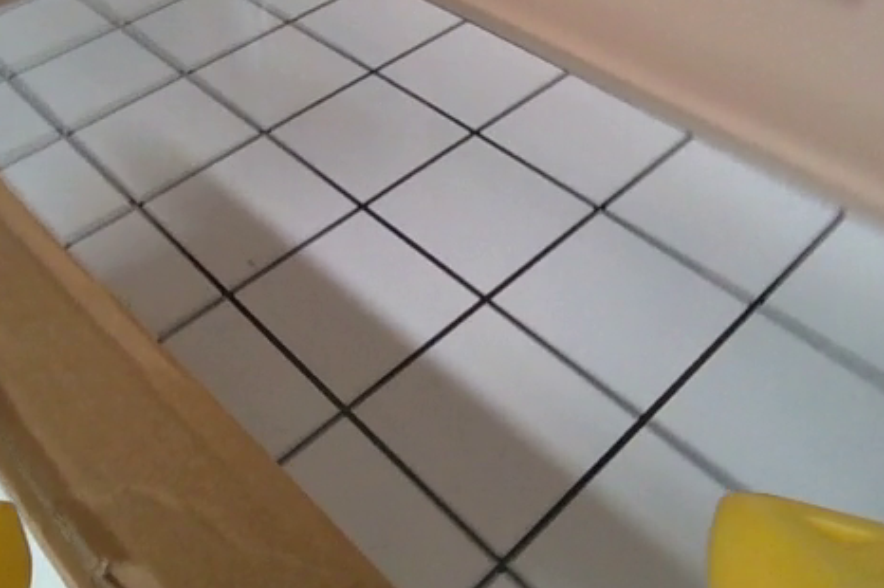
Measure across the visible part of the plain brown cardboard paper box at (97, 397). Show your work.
Actual size ≈ 4.7 cm
Endpoints: (8, 483), (154, 343)
Size in the image = √((154 - 8)² + (483 - 343)²) = 202 px
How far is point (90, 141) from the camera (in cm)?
51.3
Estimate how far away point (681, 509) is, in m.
0.321
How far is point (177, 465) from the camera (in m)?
0.160
